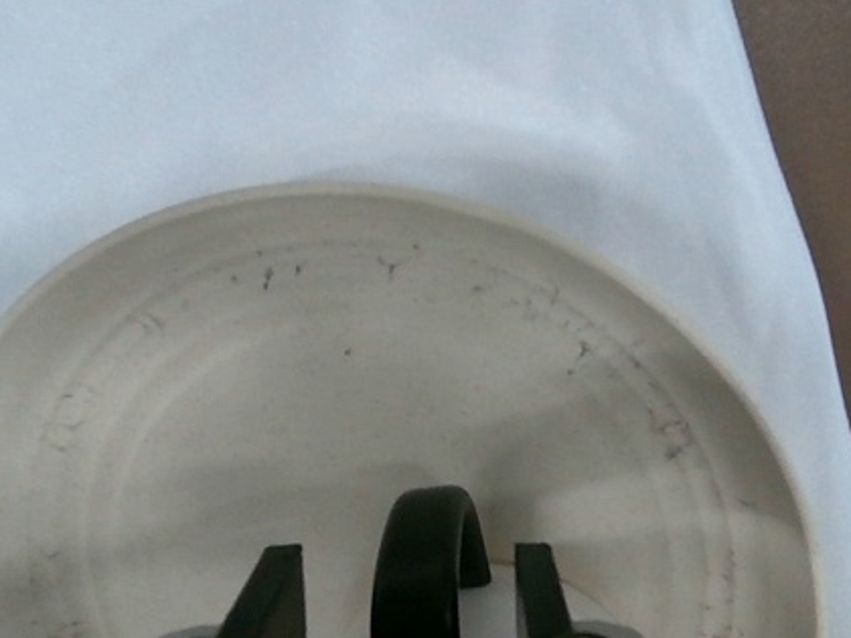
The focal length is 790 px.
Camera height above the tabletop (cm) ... 19.7
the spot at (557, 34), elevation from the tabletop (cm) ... 0.0
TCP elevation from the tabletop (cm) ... 5.3
